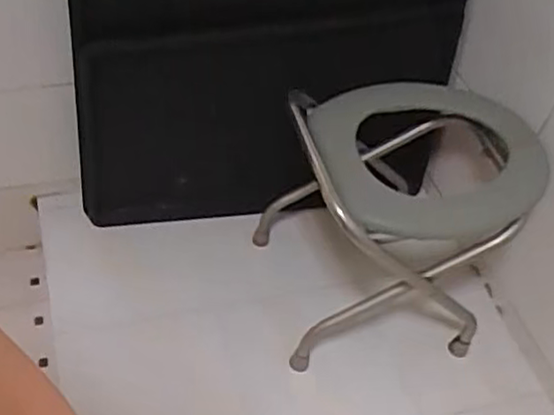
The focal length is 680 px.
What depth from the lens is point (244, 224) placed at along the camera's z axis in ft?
4.432

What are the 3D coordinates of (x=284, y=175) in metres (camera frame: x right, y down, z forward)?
(0.013, -0.061, 1.293)

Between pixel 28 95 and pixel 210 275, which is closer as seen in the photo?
pixel 28 95

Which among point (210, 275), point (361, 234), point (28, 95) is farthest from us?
point (210, 275)

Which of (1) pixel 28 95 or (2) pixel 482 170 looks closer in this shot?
(1) pixel 28 95

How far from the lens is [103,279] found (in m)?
1.234

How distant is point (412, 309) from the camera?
1289mm

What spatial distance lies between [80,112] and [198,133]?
274mm

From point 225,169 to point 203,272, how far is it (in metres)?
0.224

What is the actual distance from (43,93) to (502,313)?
35.95 inches

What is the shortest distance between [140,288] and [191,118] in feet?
1.119

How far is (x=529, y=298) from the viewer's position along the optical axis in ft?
4.042

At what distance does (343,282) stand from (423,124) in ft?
1.098

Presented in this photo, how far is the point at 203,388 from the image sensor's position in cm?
120.0

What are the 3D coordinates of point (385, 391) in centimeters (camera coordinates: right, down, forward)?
(18.8, 32.1, 121.5)

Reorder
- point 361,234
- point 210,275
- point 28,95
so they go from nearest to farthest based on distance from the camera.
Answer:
1. point 361,234
2. point 28,95
3. point 210,275

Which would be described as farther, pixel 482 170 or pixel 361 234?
pixel 482 170

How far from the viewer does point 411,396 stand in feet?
3.983

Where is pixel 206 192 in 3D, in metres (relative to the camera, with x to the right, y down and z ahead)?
(-0.149, -0.033, 1.431)

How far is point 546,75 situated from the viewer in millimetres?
1031

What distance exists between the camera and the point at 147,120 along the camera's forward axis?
137.3 cm

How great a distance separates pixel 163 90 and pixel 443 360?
28.13 inches

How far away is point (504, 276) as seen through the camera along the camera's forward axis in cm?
128.0
